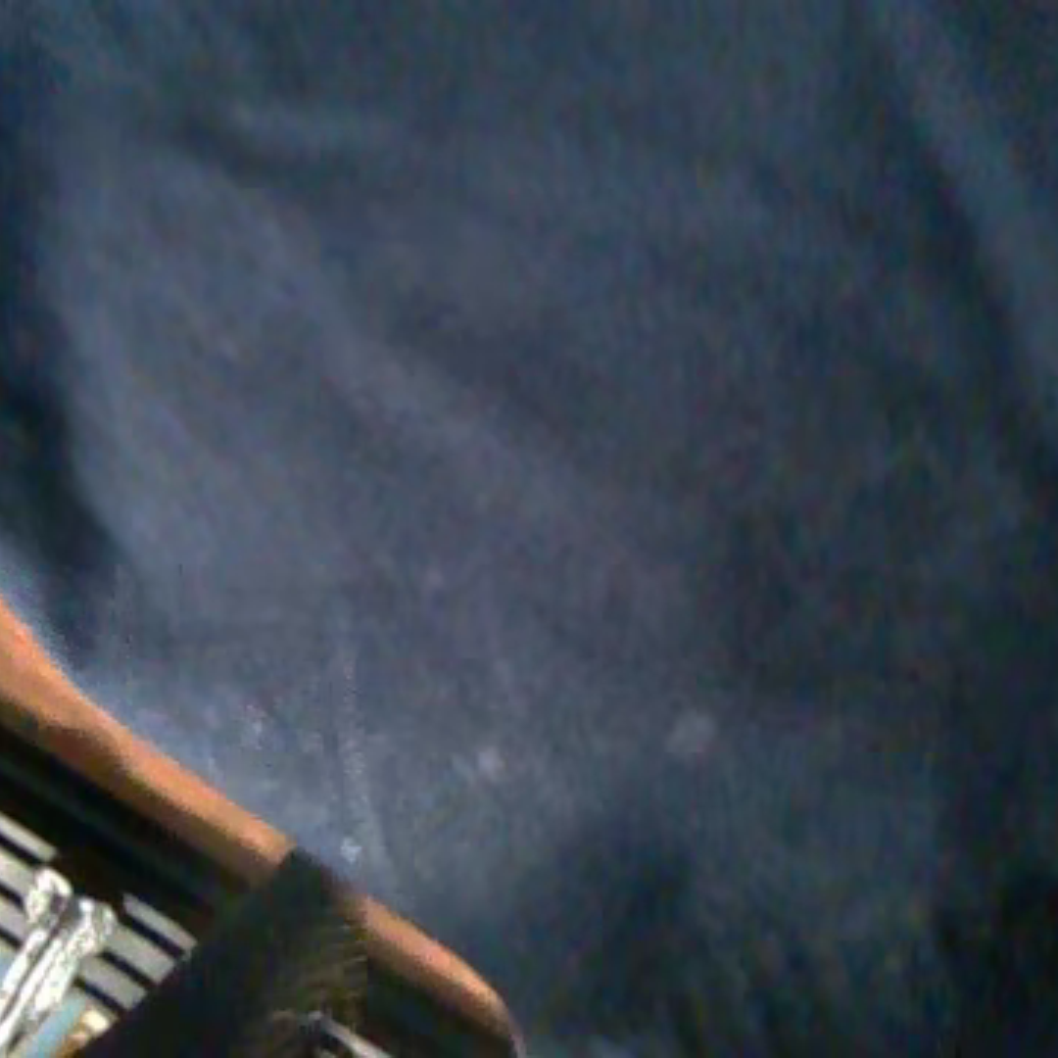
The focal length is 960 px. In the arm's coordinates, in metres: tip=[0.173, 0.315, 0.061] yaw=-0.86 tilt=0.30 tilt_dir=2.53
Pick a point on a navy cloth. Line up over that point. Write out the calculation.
Navy cloth: at (662, 427)
Spot straight below the gripper: (621, 559)
Error right in the picture ≈ 0.004 m
Error up in the picture ≈ 0.022 m
Picture right, in the arm's axes = (cos(yaw), sin(yaw)) = (cos(-0.86), sin(-0.86)) = (0.652, -0.758)
Picture up, in the arm's axes = (-sin(yaw), cos(yaw)) = (0.758, 0.652)
Move = error right × picture right + error up × picture up = 0.004 × (0.652, -0.758) + 0.022 × (0.758, 0.652) = (0.019, 0.011) m
Target = tip + move = (0.173, 0.315) + (0.019, 0.011) = (0.192, 0.326) m
Distance to move = √(0.019² + 0.011²) = 0.022 m
Already lined up (within 0.02 m)? 0.022 ≥ 0.02, so no
